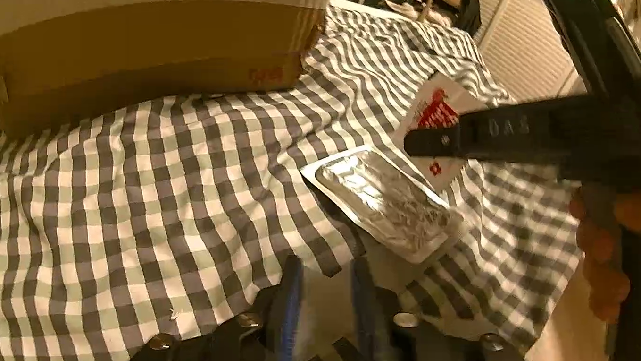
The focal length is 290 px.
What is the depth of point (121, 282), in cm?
10.9
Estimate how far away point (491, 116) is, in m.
0.105
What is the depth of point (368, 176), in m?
0.189
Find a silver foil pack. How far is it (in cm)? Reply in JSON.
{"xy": [401, 212], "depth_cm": 17.9}
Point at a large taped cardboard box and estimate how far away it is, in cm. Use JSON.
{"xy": [113, 12], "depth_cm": 10.9}
